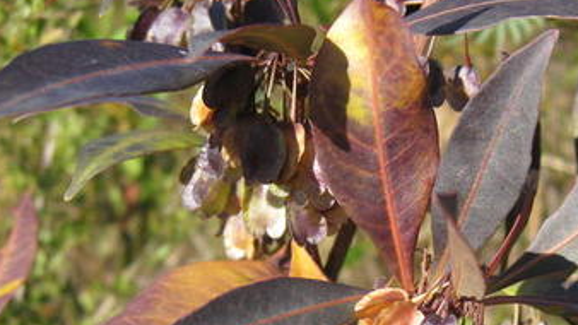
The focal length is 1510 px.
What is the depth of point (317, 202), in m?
0.33
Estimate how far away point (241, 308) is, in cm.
29.0
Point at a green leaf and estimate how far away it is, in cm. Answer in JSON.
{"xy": [125, 151], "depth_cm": 34.0}
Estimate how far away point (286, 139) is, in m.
0.32
